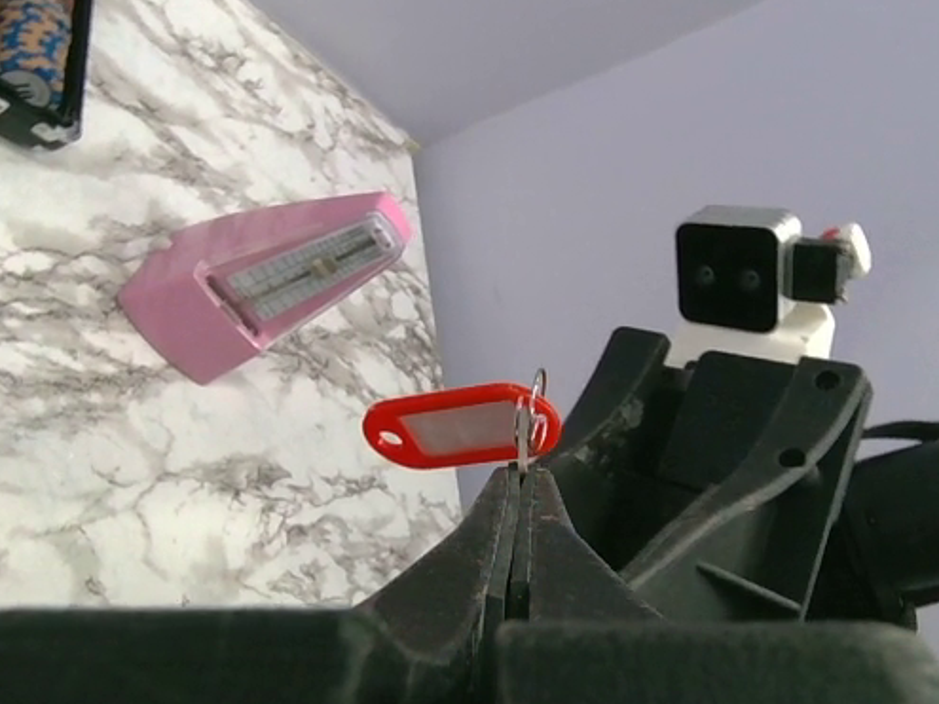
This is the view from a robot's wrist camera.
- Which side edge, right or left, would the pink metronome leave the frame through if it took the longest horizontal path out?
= right
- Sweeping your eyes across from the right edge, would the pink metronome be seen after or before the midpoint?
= after
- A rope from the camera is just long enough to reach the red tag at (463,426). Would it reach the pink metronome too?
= no
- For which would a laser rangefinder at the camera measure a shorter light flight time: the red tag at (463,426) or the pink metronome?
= the red tag
